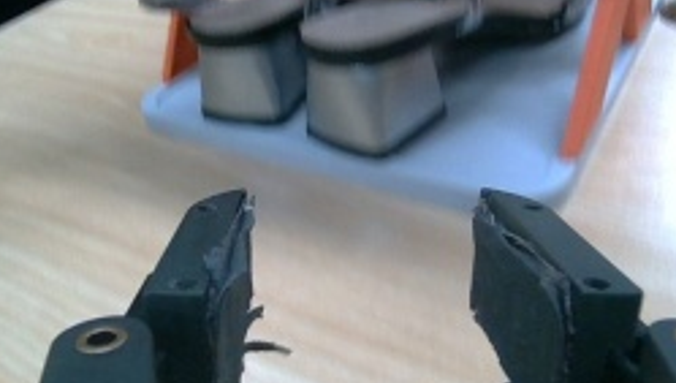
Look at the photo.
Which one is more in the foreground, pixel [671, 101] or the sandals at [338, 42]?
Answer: The sandals at [338, 42].
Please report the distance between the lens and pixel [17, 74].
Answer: Approx. 0.439m.
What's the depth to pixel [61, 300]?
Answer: Approx. 0.238m.
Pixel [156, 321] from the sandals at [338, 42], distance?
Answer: Approx. 0.185m.
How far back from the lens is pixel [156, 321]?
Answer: Approx. 0.071m.
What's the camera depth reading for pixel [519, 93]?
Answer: Approx. 0.289m.
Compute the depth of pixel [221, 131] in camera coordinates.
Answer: Approx. 0.305m.
